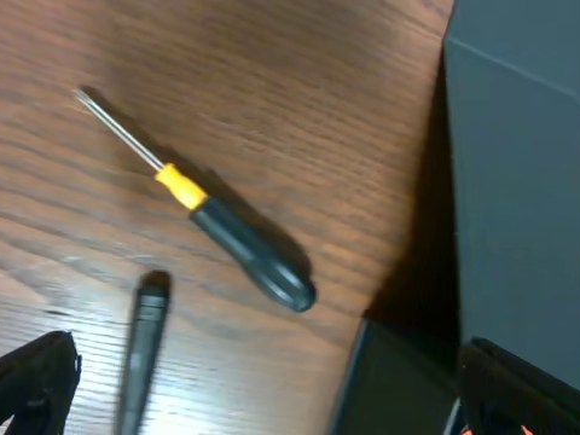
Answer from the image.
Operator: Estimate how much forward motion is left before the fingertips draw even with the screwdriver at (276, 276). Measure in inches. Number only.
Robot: 3.5
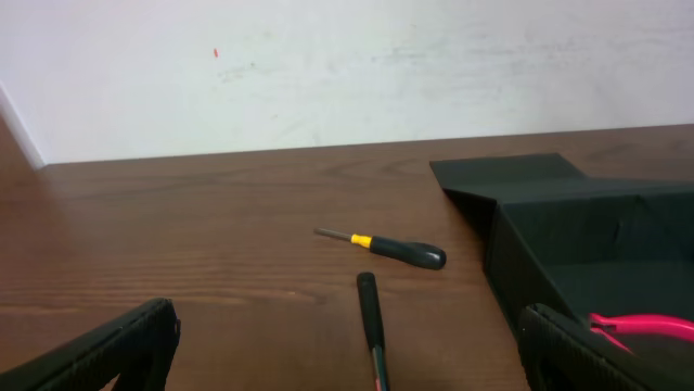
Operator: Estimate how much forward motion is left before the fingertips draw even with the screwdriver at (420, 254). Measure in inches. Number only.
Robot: 8.4
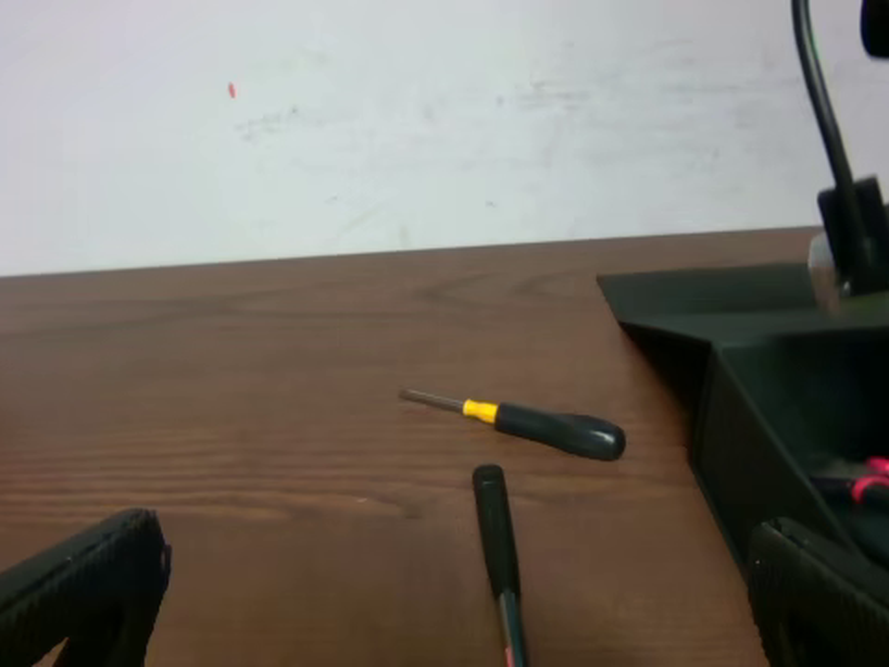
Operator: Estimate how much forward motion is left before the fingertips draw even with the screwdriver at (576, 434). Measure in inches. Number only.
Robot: 8.5
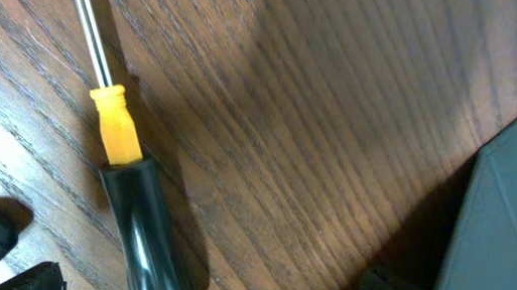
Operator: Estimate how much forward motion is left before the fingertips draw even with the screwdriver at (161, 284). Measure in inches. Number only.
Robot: 0.5
